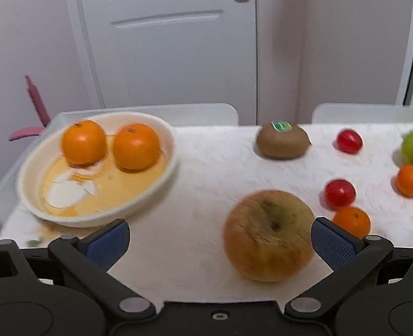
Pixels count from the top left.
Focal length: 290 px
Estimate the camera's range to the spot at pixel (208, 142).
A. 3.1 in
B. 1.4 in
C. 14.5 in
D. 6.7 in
C.
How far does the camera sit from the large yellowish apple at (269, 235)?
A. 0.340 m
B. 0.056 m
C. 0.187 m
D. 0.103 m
C.
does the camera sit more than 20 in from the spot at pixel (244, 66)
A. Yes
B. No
A.
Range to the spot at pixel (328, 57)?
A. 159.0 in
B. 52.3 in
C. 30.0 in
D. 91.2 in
C.
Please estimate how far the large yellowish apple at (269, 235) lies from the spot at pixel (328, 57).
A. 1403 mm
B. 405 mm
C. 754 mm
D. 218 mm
C.
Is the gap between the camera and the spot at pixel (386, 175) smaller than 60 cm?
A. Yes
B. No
A.
